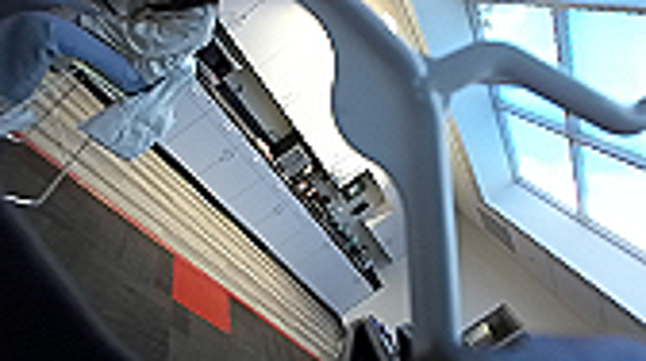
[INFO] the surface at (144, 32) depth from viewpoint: 1.62 m
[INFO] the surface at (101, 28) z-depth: 1.58 m
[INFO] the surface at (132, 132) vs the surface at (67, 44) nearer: the surface at (67, 44)
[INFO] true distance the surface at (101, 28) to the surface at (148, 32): 0.20 m
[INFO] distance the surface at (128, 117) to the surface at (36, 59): 0.42 m
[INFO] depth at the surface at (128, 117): 1.75 m
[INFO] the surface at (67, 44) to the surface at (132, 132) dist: 0.48 m
